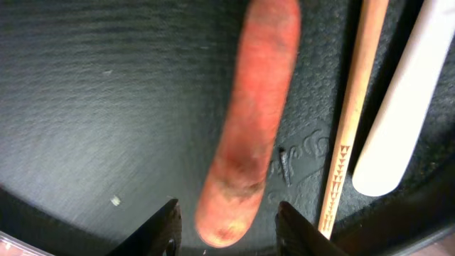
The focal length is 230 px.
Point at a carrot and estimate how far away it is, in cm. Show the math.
Position in the image: (232, 191)
Edges: (227, 116), (276, 128)
Size in the image = sqrt((276 - 227)^2 + (128 - 116)^2) = 50 px
Real size: about 2.2 cm
Depth = focal length * real size / size in the image = 230 * 2.2 / 50 = 10.1 cm
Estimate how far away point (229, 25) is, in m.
0.095
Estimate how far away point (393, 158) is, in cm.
10.7
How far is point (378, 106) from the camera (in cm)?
10.2
